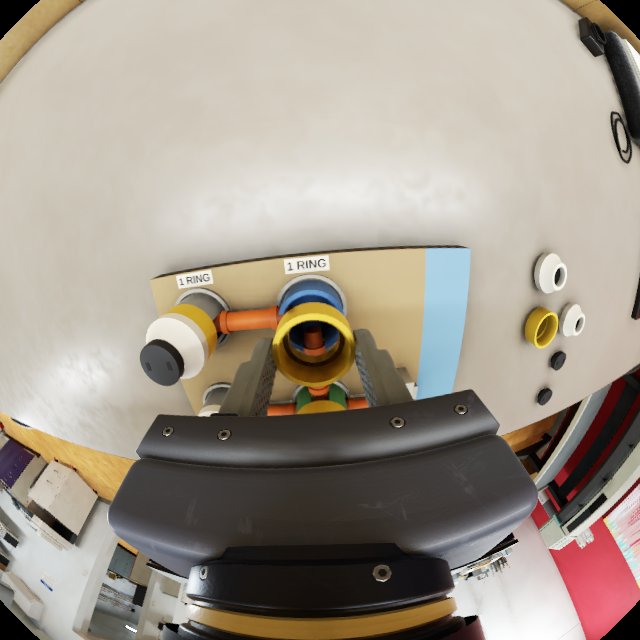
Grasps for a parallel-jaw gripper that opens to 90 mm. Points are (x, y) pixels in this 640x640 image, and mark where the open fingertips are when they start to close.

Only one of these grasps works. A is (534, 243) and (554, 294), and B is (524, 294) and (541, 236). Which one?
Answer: A

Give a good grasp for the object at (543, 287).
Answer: [[538, 298], [550, 243]]

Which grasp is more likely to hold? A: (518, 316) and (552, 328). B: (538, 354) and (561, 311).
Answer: A

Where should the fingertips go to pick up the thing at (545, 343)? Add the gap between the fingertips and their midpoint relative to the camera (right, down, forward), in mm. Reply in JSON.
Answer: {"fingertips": [[524, 347], [548, 300]], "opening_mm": 72, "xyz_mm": [284, 6, 252]}

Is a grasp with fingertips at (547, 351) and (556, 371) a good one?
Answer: Yes

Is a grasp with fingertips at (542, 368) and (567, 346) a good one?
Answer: Yes

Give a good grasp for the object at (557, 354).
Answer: [[546, 372], [563, 343]]

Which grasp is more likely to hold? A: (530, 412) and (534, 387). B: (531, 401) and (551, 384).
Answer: B

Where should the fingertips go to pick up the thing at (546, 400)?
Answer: [[532, 405], [551, 382]]

